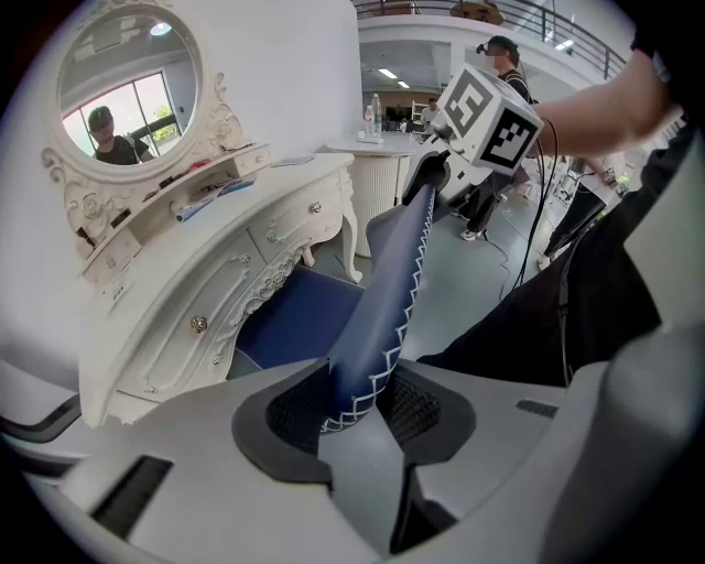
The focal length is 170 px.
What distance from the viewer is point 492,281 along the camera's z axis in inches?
41.87

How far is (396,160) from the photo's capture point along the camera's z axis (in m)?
0.708

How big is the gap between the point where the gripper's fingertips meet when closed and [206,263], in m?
0.301

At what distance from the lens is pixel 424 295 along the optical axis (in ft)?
3.401

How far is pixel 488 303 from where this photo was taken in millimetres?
956

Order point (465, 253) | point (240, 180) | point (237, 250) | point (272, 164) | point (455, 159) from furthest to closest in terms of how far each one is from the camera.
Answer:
point (465, 253) → point (272, 164) → point (240, 180) → point (237, 250) → point (455, 159)

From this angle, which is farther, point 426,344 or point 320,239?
point 426,344

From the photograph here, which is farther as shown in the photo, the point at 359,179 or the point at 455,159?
the point at 359,179

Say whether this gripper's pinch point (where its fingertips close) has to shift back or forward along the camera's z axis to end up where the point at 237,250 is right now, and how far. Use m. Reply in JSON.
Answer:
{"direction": "forward", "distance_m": 0.190}

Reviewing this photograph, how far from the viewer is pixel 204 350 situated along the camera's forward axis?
0.822 feet

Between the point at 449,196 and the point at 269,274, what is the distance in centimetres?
41.4

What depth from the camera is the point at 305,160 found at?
50.5cm

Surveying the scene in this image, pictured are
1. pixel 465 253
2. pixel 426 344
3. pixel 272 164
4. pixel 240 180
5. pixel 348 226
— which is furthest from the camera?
pixel 465 253

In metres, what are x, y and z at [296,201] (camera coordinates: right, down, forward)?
(-0.140, -0.205, 0.395)

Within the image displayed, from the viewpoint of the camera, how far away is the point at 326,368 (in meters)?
0.091

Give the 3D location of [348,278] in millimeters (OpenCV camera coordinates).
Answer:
(-16, -13, 1154)

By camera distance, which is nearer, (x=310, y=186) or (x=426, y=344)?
(x=310, y=186)

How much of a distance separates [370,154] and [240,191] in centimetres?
60.1

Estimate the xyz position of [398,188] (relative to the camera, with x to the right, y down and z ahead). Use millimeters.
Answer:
(270, -521, 855)

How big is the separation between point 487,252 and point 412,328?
1.092 metres

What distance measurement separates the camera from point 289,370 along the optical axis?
7.8cm

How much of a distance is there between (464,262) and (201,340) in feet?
5.106

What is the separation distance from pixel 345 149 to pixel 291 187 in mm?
524

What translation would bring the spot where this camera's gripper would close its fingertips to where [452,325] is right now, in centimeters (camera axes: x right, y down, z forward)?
(60.7, 22.4, 78.5)

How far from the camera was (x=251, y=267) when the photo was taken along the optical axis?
1.142ft

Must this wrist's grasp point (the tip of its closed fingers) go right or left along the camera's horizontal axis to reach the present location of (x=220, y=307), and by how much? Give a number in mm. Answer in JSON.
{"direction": "left", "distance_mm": 276}

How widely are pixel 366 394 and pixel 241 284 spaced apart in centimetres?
36.4
